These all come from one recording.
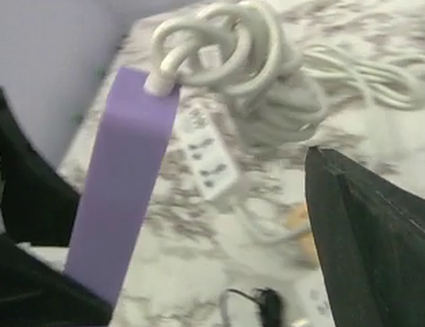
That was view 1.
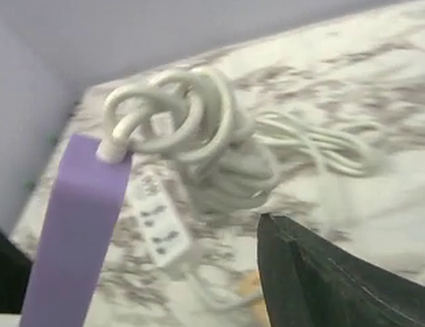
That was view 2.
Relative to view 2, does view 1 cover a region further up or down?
down
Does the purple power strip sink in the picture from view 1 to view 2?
yes
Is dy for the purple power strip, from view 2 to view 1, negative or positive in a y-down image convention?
negative
